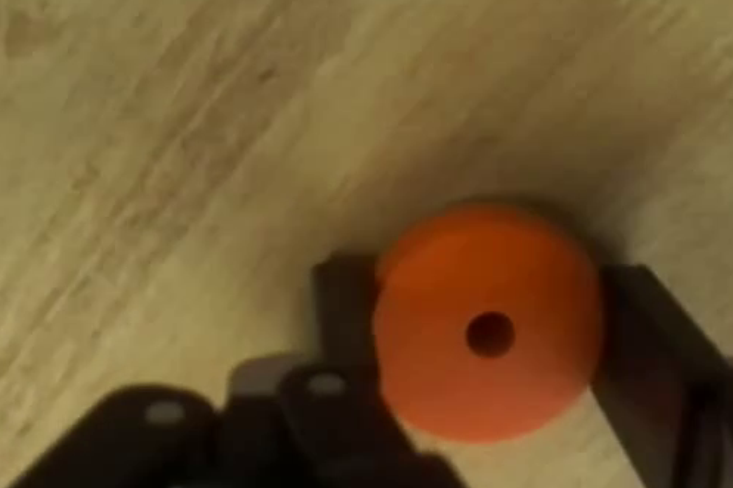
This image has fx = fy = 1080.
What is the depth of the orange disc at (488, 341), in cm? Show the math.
True size ≈ 3.7 cm
Opposite edges: (488, 201), (488, 444)
Apparent size = 444 − 201 = 243 px
Depth = focal length × true size / apparent size = 1080 × 3.7 / 243 = 16.4 cm
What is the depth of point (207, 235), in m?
0.167
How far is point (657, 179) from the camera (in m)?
0.165
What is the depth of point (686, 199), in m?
0.166
